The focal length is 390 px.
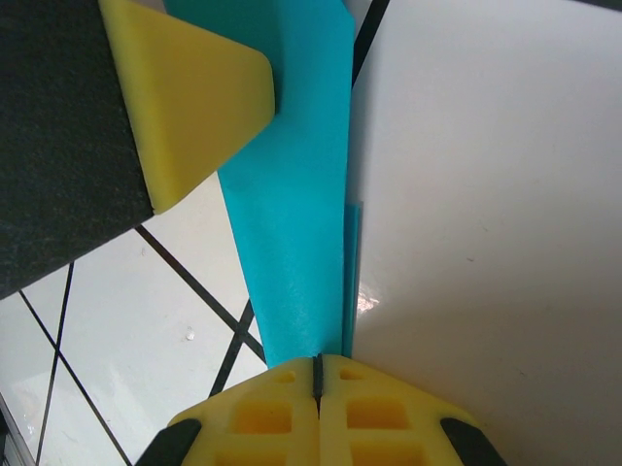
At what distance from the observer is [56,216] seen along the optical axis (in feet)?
0.21

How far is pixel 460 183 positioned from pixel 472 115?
0.01m

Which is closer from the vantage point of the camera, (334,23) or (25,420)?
(334,23)

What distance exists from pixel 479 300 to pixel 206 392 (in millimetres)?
94

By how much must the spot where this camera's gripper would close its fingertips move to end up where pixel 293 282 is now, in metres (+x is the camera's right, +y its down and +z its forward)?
(-0.006, -0.023, 0.002)

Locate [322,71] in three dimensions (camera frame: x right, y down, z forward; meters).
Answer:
(0.002, -0.036, 0.083)

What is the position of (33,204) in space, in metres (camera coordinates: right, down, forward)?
(-0.046, -0.005, 0.063)

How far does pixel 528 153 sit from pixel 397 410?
0.05m

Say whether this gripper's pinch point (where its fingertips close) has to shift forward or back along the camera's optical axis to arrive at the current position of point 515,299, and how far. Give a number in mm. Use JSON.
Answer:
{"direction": "back", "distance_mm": 24}

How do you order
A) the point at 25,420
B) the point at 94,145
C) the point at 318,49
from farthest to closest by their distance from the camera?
1. the point at 25,420
2. the point at 318,49
3. the point at 94,145

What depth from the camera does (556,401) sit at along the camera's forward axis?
6.7cm

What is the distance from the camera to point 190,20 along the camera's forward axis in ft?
0.33

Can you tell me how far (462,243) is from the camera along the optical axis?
73mm

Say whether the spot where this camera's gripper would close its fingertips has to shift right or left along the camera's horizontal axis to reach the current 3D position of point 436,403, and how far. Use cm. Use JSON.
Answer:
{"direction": "right", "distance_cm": 2.0}

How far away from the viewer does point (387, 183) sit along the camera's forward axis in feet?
0.27

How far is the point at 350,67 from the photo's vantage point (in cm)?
8.0

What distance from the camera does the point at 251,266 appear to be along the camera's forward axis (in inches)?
4.06

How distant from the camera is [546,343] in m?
0.07

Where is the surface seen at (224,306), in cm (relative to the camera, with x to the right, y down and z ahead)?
(-2.6, 2.1, 11.6)

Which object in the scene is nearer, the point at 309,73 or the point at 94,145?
the point at 94,145

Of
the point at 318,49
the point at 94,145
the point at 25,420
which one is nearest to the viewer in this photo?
the point at 94,145

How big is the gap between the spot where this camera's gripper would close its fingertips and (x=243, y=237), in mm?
41

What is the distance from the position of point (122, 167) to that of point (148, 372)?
0.352 ft

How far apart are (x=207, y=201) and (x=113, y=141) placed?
5.2cm

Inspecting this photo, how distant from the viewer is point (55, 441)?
0.21 m

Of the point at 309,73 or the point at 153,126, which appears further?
the point at 309,73

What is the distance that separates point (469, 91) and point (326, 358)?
62mm
